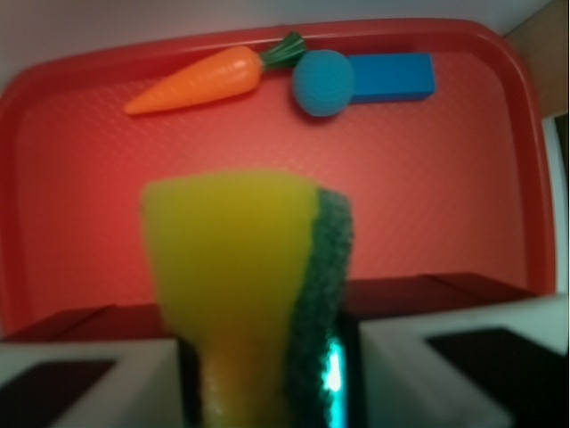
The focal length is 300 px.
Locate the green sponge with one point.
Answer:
(240, 286)

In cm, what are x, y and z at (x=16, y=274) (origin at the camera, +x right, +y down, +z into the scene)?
(-18.1, 4.0, 19.4)

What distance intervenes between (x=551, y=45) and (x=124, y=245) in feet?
1.087

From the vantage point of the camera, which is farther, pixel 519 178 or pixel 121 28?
pixel 519 178

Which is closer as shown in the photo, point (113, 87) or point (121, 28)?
point (121, 28)

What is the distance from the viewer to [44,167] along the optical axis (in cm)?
19.8

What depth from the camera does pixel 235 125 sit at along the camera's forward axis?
0.203 metres

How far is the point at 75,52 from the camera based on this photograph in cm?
18.7

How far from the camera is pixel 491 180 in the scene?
0.691 ft

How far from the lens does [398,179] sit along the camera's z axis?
8.17 inches

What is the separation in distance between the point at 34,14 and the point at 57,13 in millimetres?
13

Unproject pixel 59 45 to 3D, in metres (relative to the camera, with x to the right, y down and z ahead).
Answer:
(-0.140, -0.114, 0.178)

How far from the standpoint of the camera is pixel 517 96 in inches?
8.07

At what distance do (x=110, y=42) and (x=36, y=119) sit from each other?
0.079 metres

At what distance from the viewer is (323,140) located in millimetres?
205

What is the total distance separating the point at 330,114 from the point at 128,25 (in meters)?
0.140

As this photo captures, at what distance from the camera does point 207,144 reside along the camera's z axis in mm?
202
